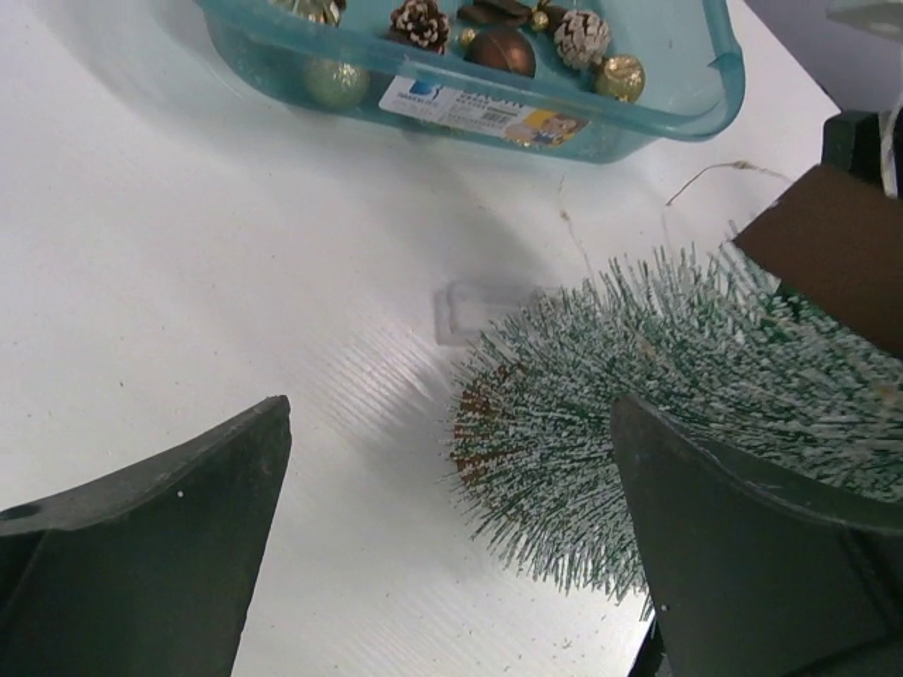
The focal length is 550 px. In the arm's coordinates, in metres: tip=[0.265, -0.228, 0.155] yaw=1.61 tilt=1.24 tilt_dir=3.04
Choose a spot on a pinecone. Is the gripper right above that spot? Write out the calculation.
Pinecone: pixel (582, 38)
Going straight down, the gripper lands at: (342, 465)
Error right in the picture ~ 0.148 m
Error up in the picture ~ 0.308 m
Picture right, in the arm's axes = (cos(yaw), sin(yaw)) = (cos(1.61), sin(1.61)) = (-0.039, 0.999)
Picture up, in the arm's axes = (-sin(yaw), cos(yaw)) = (-0.999, -0.039)
Move = error right * picture right + error up * picture up = 0.148 * (-0.039, 0.999) + 0.308 * (-0.999, -0.039) = (-0.313, 0.136) m
Goal = tip + move = (0.265, -0.228) + (-0.313, 0.136) = (-0.048, -0.092) m
Length of the move = sqrt((-0.313)**2 + 0.136**2) = 0.341 m
Lined up (within 0.02 m)? 0.341 >= 0.02, so no
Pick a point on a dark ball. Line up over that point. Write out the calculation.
Dark ball: pixel (500, 48)
Going straight down, the gripper lands at: (342, 465)
Error right in the picture ~ 0.075 m
Error up in the picture ~ 0.258 m
Picture right, in the arm's axes = (cos(yaw), sin(yaw)) = (cos(1.61), sin(1.61)) = (-0.039, 0.999)
Picture up, in the arm's axes = (-sin(yaw), cos(yaw)) = (-0.999, -0.039)
Move = error right * picture right + error up * picture up = 0.075 * (-0.039, 0.999) + 0.258 * (-0.999, -0.039) = (-0.261, 0.065) m
Goal = tip + move = (0.265, -0.228) + (-0.261, 0.065) = (0.004, -0.163) m
Length of the move = sqrt((-0.261)**2 + 0.065**2) = 0.269 m
Lined up already (within 0.02 m)? 0.269 >= 0.02, so no
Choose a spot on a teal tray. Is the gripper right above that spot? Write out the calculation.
Teal tray: pixel (682, 38)
Going straight down, the gripper lands at: (342, 465)
Error right in the picture ~ 0.225 m
Error up in the picture ~ 0.318 m
Picture right, in the arm's axes = (cos(yaw), sin(yaw)) = (cos(1.61), sin(1.61)) = (-0.039, 0.999)
Picture up, in the arm's axes = (-sin(yaw), cos(yaw)) = (-0.999, -0.039)
Move = error right * picture right + error up * picture up = 0.225 * (-0.039, 0.999) + 0.318 * (-0.999, -0.039) = (-0.326, 0.212) m
Goal = tip + move = (0.265, -0.228) + (-0.326, 0.212) = (-0.061, -0.016) m
Length of the move = sqrt((-0.326)**2 + 0.212**2) = 0.389 m
Lined up (within 0.02 m)? 0.389 >= 0.02, so no
